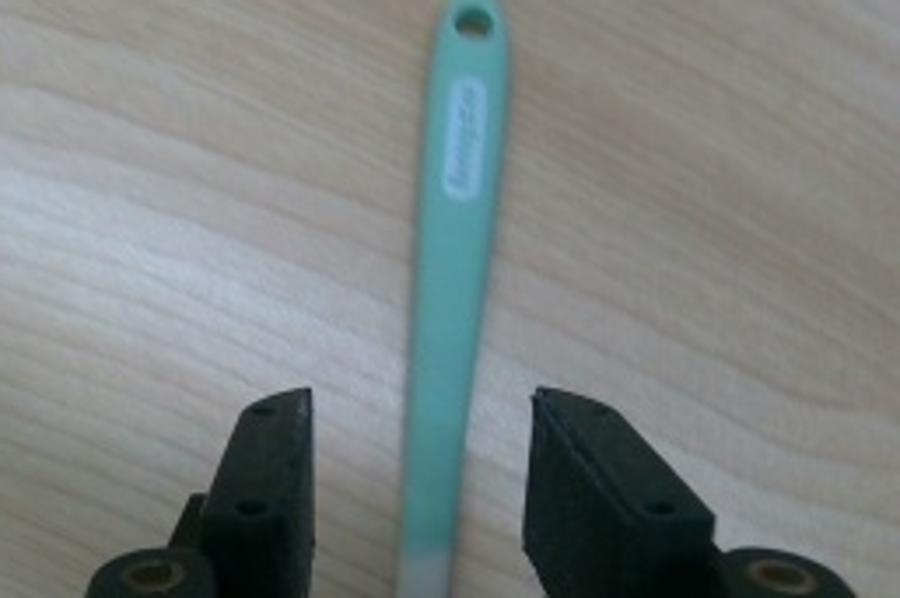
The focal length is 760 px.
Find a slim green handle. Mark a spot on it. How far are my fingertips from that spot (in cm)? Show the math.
Where the fingertips would meet: at (419, 445), depth: about 11.2 cm
Slim green handle: at (471, 54), depth: about 14.7 cm
Ahead = object depth - fingertip depth = 14.7 - 11.2 = 3.5 cm
Right of the fingertips: about 1.3 cm
Down from the fingertips: about -7.4 cm
Total distance = sqrt(ahead^2 + right^2 + down^2) = sqrt(3.5^2 + 1.3^2 + (-7.4)^2) = 8.3 cm
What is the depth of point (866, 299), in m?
0.148
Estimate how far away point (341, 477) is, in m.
0.142
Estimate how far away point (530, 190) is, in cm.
15.0
